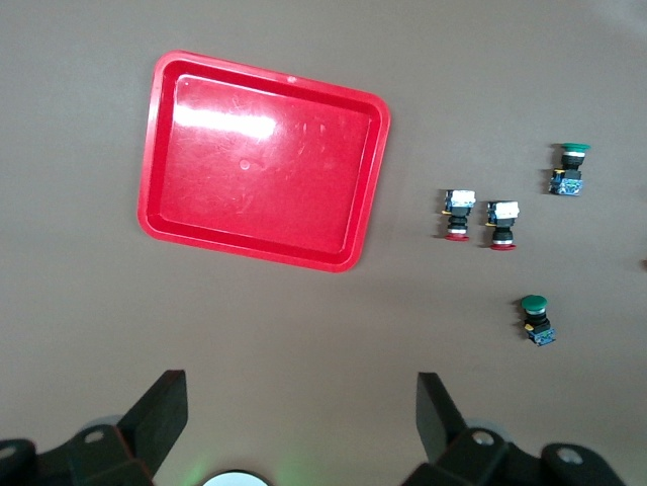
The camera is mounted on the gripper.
Query: Does the red tray near column 265, row 161 have a width larger than 31 inches? Yes or no?
Result: no
